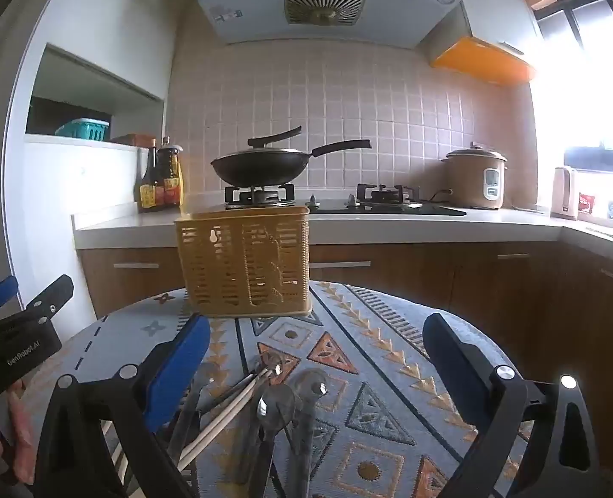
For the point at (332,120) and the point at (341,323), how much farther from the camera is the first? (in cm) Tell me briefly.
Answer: by 67.5 cm
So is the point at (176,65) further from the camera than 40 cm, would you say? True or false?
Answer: True.
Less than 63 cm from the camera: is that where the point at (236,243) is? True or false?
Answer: True.
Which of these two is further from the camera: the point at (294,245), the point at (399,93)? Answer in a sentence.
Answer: The farther one is the point at (399,93).
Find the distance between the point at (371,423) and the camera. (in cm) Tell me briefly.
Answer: Estimated at 18.3 cm.
